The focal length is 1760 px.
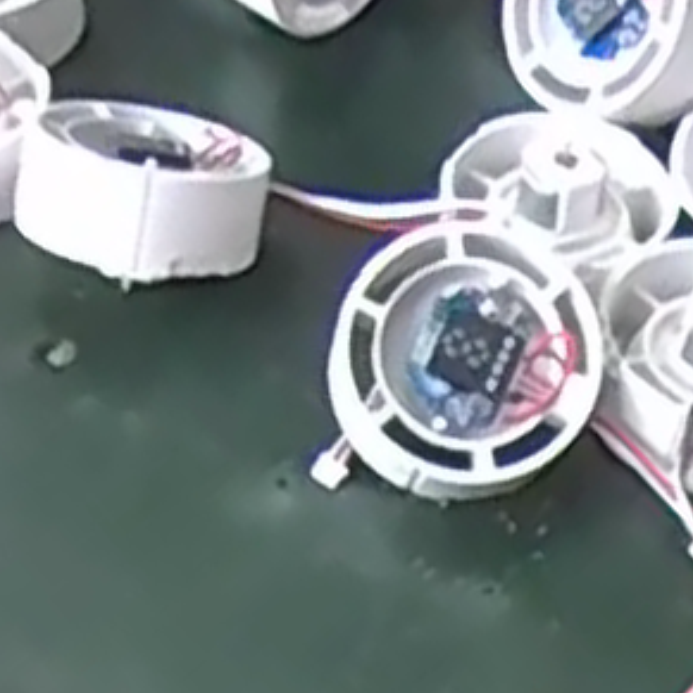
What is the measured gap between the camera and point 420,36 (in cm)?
49.6

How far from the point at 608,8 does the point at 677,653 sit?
157mm

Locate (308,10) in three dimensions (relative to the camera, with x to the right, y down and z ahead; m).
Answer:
(-0.010, -0.089, 0.471)

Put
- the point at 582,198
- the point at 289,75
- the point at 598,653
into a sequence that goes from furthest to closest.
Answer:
1. the point at 289,75
2. the point at 582,198
3. the point at 598,653

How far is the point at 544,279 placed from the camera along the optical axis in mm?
363

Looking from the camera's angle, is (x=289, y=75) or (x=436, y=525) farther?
(x=289, y=75)

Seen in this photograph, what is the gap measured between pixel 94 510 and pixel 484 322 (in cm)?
9.0

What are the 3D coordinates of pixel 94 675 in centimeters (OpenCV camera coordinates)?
(-4.9, 6.4, 34.5)

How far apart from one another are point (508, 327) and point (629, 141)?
0.255 ft

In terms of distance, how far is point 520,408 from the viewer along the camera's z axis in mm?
358

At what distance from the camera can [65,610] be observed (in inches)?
13.98

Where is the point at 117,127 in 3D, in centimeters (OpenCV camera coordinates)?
(-5.3, -5.1, 41.3)

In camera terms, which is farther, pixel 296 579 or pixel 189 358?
pixel 189 358

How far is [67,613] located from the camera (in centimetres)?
35.5

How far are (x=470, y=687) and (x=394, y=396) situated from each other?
6.0 centimetres

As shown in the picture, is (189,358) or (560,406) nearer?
(560,406)

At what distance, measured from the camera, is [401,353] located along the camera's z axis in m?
0.36

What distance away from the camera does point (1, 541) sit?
14.38 inches

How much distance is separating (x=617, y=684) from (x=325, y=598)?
61 mm

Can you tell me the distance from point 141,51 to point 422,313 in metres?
0.22

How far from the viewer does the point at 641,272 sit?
0.39 meters

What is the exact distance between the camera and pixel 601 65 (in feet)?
1.35

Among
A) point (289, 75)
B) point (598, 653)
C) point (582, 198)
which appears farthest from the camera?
point (289, 75)
